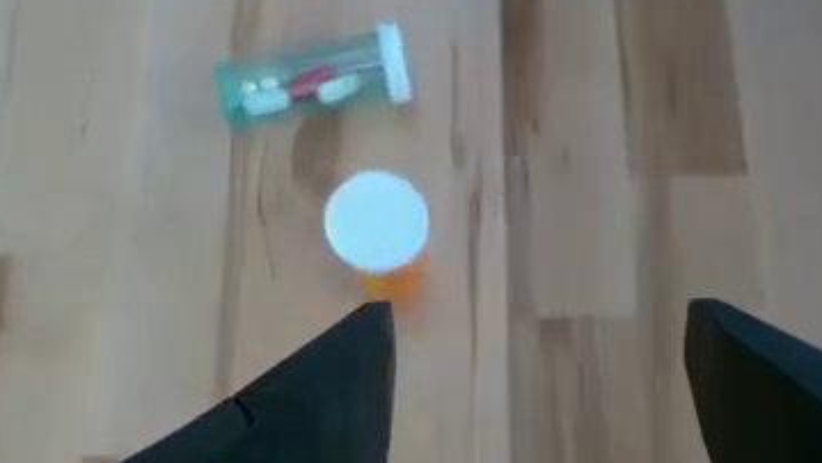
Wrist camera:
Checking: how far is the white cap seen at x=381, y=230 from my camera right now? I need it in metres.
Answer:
0.190 m
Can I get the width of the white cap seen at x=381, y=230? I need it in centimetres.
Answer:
2.7 cm
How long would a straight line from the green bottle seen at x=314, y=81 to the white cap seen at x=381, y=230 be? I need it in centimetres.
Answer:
9.0 cm
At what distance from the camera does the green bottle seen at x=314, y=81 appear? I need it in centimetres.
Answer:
25.8 cm
